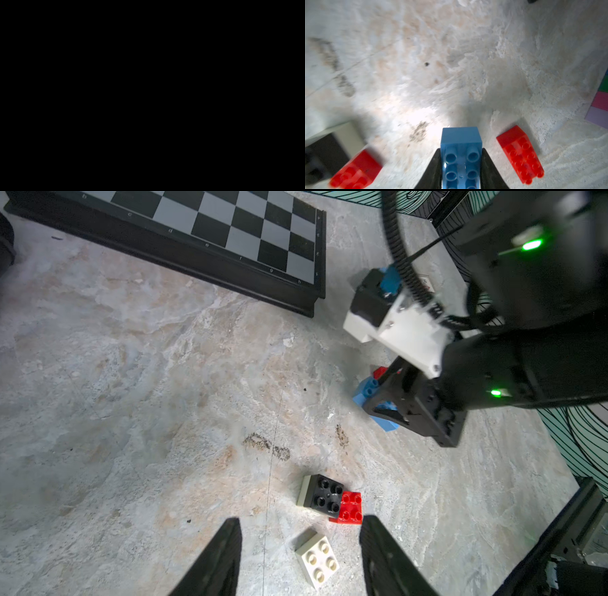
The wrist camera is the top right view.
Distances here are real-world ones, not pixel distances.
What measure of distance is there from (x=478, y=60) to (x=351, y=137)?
15.7 cm

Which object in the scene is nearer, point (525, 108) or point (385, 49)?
point (385, 49)

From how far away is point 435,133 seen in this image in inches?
5.20

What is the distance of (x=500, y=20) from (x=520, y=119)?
0.367 feet

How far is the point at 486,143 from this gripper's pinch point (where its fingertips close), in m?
0.058

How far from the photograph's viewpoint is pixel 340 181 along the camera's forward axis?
114 millimetres

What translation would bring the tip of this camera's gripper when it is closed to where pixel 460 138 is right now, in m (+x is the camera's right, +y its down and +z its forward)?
(0.000, -0.018, -0.013)

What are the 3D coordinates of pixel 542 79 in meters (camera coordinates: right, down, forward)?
(0.102, -0.016, 0.132)

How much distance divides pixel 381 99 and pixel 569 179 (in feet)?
0.981

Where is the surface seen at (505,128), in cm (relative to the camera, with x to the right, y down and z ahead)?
(5.9, 4.3, 13.8)

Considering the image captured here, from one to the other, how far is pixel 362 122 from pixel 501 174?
194 mm

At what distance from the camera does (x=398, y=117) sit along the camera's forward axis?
12.3 centimetres

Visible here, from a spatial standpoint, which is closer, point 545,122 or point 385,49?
point 385,49

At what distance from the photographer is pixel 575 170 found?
0.557 ft

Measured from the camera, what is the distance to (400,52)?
0.352 feet

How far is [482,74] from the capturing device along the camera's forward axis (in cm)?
12.2

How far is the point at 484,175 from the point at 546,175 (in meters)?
0.165

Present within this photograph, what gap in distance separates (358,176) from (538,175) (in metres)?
0.210

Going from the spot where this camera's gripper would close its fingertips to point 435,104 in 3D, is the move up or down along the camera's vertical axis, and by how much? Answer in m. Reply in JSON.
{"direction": "up", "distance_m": 0.039}

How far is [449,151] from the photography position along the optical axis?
76mm

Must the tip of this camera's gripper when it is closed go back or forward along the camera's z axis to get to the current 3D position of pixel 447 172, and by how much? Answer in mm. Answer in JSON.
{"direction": "back", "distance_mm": 20}

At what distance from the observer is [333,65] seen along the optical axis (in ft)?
0.341

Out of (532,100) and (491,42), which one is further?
(532,100)

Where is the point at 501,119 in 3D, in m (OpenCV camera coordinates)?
(0.053, 0.032, 0.135)

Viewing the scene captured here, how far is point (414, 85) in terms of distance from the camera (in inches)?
4.62
